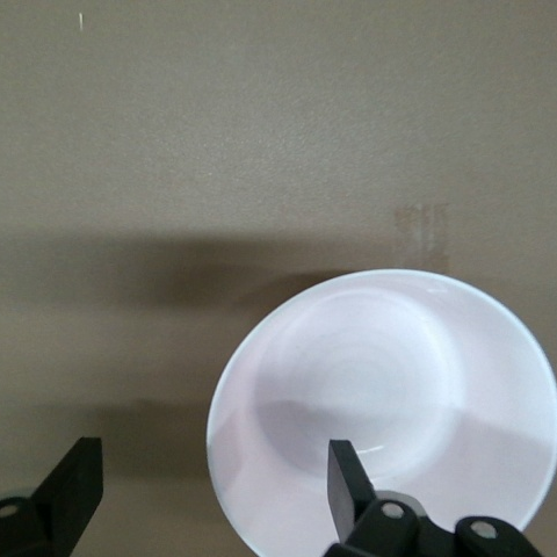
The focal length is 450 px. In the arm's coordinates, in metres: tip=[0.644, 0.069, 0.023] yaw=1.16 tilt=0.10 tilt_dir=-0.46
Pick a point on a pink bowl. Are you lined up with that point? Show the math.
Pink bowl: pixel (392, 382)
Where the gripper would land: (215, 453)
Offset right in the image ≈ 0.074 m
Offset up in the image ≈ 0.014 m
Image right, in the arm's axes = (cos(yaw), sin(yaw)) = (cos(1.16), sin(1.16)) = (0.399, 0.917)
Image up, in the arm's axes = (-sin(yaw), cos(yaw)) = (-0.917, 0.399)
Move = offset right × image right + offset up × image up = 0.074 × (0.399, 0.917) + 0.014 × (-0.917, 0.399) = (0.017, 0.073) m
Target = tip + move = (0.644, 0.069) + (0.017, 0.073) = (0.661, 0.142) m
Length of the move = √(0.017² + 0.073²) = 0.075 m
Lined up (within 0.02 m)? 0.075 ≥ 0.02, so no
